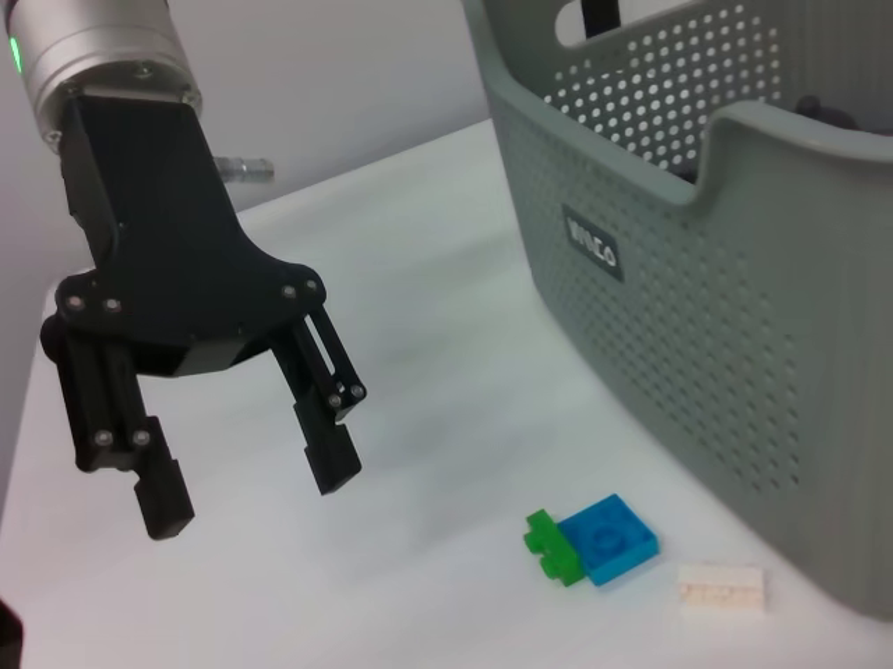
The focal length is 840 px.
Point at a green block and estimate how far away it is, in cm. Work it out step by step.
Pixel: (554, 545)
Opposite edges: (528, 515), (573, 583)
Size in the image = √((573 − 528)² + (583 − 515)²) = 82 px
True size ≈ 3.5 cm
Distance from the camera = focal length × true size ÷ size in the image = 840 × 3.5 ÷ 82 = 35.9 cm
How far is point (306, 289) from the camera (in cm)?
31.2
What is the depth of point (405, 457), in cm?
44.2
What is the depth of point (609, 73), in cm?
51.2
